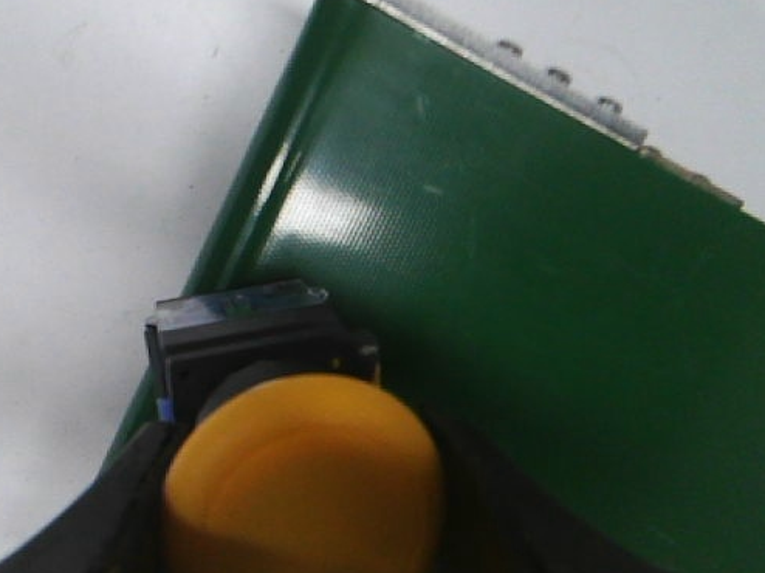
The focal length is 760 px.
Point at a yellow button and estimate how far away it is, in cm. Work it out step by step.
Pixel: (302, 518)
Edges: (164, 513), (440, 513)
Size in pixels = 440 − 164 = 276 px
Physical size ≈ 3.5 cm
Depth = focal length × physical size ÷ size in pixels = 760 × 3.5 ÷ 276 = 9.6 cm
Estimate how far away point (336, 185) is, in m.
0.169
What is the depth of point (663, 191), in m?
0.181
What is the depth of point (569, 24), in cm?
24.3
